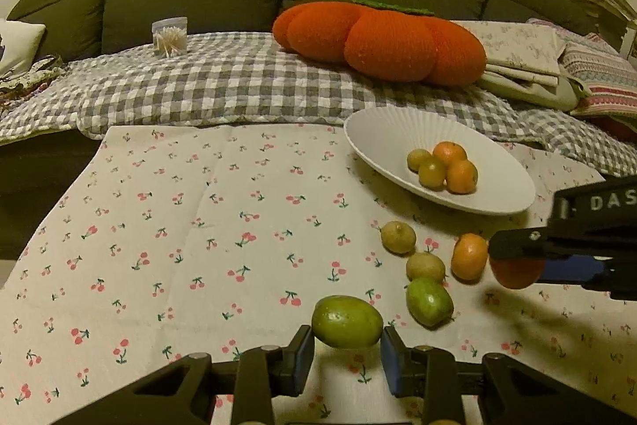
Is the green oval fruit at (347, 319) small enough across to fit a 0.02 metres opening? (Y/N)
N
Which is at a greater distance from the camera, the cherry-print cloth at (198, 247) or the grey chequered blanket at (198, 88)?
The grey chequered blanket
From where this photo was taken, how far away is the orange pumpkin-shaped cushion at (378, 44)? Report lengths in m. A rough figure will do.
Around 0.35 metres
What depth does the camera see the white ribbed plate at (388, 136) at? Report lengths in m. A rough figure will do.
Around 0.35 metres
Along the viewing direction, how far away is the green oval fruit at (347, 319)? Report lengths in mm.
Around 141 millimetres
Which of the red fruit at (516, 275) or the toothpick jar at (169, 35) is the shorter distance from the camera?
The red fruit
